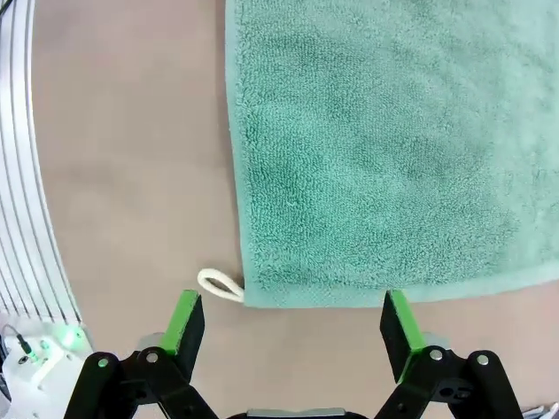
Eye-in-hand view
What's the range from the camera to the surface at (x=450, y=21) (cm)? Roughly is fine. 15 centimeters
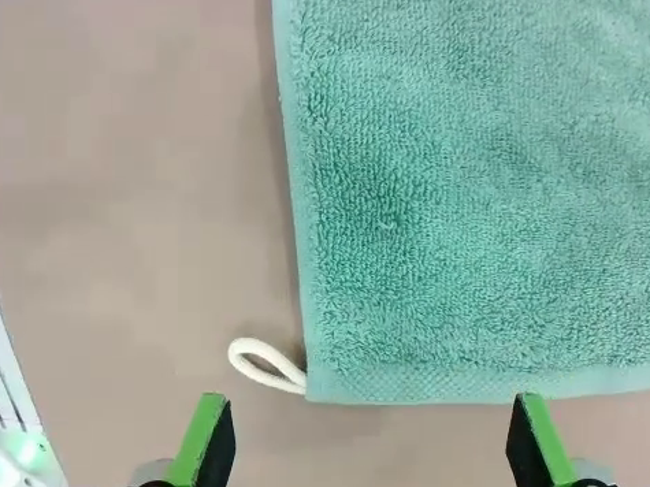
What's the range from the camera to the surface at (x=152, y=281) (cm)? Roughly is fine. 18 centimeters
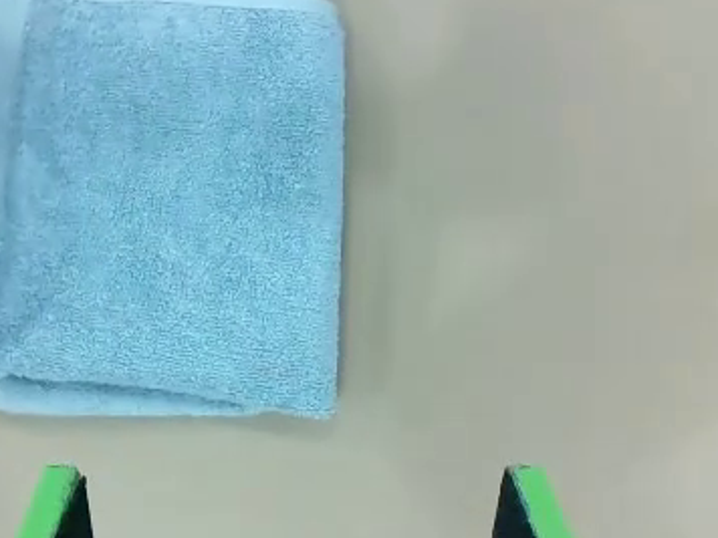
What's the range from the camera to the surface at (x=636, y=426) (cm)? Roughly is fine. 32 centimeters
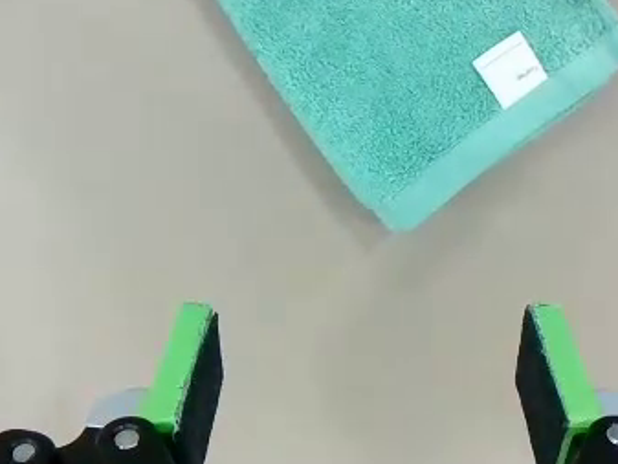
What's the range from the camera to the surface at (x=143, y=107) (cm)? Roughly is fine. 34 centimeters
